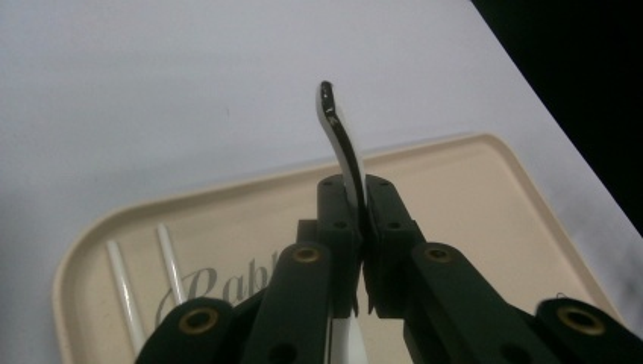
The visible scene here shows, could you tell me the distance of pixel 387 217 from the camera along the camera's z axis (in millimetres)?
82

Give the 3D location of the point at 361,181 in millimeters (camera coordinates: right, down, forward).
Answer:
(11, 0, 90)

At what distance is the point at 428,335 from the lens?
65 millimetres

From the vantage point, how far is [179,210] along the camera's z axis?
162mm

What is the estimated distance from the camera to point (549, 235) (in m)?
0.325

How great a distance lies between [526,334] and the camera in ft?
0.163

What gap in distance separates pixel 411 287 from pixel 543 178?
15.40 inches

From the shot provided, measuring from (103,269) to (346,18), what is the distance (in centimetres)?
30.1

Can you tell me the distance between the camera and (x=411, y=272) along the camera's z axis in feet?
0.231

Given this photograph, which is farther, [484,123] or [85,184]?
[484,123]

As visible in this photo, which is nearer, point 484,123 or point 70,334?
point 70,334

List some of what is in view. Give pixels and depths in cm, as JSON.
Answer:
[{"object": "tray", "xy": [486, 205], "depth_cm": 29.6}, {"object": "curved handle", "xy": [343, 143], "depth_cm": 8.6}]

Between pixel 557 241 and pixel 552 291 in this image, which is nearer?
pixel 552 291

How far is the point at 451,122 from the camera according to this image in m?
0.338

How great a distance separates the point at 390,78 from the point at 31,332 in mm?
307

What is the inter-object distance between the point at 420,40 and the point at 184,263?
0.361 metres

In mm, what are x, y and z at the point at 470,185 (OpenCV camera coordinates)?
(135, 3, 298)

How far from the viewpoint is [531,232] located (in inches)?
12.40
